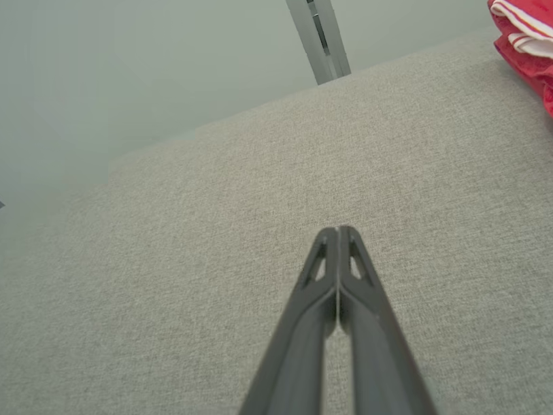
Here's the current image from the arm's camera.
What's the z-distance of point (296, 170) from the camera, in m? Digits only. 0.280
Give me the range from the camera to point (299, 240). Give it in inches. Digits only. 8.8
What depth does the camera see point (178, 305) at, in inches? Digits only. 9.2
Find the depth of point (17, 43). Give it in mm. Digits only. 742
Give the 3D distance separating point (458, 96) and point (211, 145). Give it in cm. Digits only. 26.1
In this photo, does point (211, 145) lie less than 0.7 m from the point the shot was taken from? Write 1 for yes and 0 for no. 1
